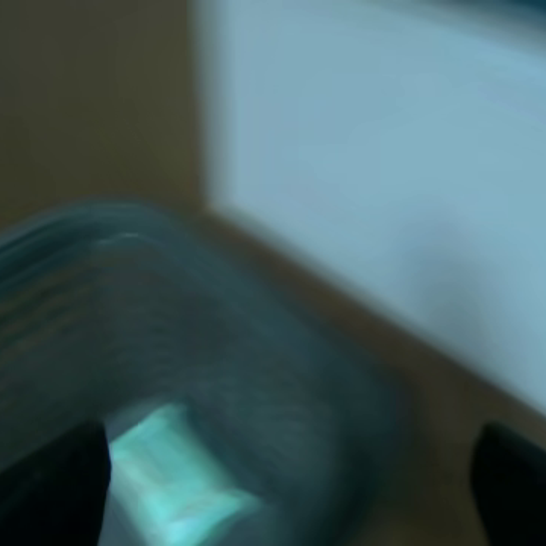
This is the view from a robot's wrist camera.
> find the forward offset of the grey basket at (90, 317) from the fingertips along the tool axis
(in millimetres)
Something like 298 millimeters.
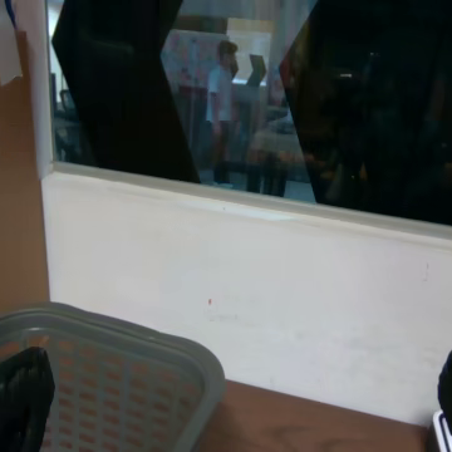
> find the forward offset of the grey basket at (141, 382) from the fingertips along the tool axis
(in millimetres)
Something like 286 millimeters.
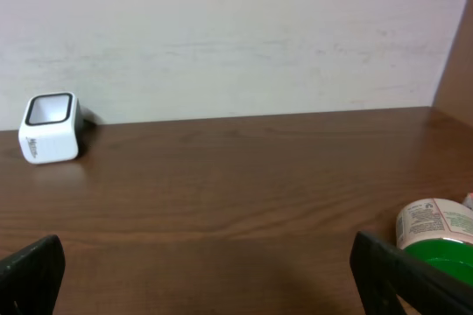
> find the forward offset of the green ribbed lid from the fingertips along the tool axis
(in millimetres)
Something like 98 millimeters.
